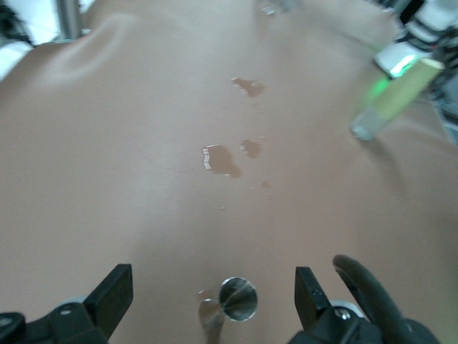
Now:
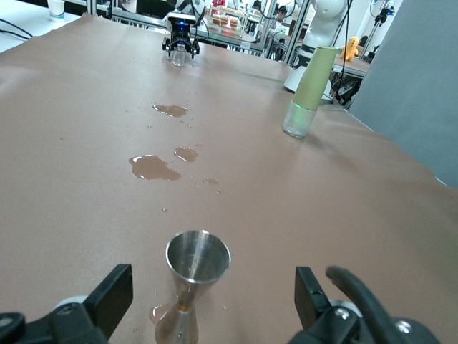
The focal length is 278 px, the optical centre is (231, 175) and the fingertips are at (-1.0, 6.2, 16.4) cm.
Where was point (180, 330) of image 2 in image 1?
[212, 322]
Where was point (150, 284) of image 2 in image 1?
[199, 272]
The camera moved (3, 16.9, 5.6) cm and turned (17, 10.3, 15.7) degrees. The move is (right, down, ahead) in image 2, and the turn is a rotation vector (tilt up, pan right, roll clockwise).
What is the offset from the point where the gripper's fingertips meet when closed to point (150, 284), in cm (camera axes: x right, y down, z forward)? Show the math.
Same point in image 1: (199, 272)
Lens distortion: small
Without the rotation = (199, 272) rotated by (-17, -10.3, -15.7) degrees = (183, 397)
Shift in y = 397 - 284 = 113 px
Pixels from centre = 397 - 175 = 222 px
Depth = (focal length * move down - pixels from centre * move ahead) / shift = (278 * 16.9 - 222 * 5.6) / 113 = (4698.2 - 1243.2) / 113 = 3455 / 113 = 30.6 cm
Right of the camera = (x - centre x) * depth / focal length = (150 - 231) * 30.6 / 278 = -8.9 cm
Down from the camera = (y - centre y) * depth / focal length = (284 - 175) * 30.6 / 278 = 12.0 cm
Offset = (right, down, depth) - fingertips = (-8.9, 12.0, 30.6) - (-1.0, 6.2, 16.4) = (-7.9, 5.8, 14.2) cm
If I closed now, would that point be between the fingertips? no
